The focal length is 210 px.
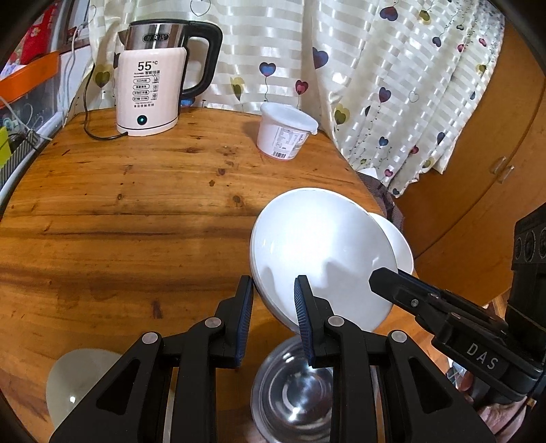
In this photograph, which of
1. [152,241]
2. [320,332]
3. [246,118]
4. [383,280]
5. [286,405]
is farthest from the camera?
[246,118]

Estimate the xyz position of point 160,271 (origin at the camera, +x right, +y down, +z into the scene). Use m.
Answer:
(-0.119, 0.046, 0.199)

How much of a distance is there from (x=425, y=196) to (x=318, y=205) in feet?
3.155

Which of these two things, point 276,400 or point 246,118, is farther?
point 246,118

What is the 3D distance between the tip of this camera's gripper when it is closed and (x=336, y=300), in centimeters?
6.1

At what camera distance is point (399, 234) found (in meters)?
0.280

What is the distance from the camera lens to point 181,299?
0.190 metres

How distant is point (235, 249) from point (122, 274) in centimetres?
13.7

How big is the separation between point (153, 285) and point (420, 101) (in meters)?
0.981

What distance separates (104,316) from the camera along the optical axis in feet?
0.478

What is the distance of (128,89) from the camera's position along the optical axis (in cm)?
24.5

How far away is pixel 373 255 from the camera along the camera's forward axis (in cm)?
15.7

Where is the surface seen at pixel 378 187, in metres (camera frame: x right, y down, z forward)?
(0.427, -0.163, 0.750)

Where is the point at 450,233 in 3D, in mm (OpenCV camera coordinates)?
(813, 23, 693)

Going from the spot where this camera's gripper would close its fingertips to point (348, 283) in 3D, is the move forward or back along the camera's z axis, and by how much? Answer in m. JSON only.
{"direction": "forward", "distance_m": 0.030}

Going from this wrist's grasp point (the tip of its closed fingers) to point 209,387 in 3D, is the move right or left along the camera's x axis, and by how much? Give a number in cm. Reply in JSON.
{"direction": "left", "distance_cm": 1.8}

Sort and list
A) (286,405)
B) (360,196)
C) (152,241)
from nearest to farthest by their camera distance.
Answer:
(286,405), (152,241), (360,196)

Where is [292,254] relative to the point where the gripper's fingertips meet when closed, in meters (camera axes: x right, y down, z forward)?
(0.017, -0.015, 0.032)

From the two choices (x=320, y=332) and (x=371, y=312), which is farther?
(x=371, y=312)

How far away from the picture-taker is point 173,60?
0.250 meters

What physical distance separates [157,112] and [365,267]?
416 millimetres

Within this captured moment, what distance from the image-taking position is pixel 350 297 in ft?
0.497

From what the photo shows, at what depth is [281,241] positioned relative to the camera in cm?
15.6

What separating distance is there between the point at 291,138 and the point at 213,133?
16.9cm

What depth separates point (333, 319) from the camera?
0.256 feet

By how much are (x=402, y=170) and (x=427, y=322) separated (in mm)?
959

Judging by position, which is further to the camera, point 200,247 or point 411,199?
point 411,199
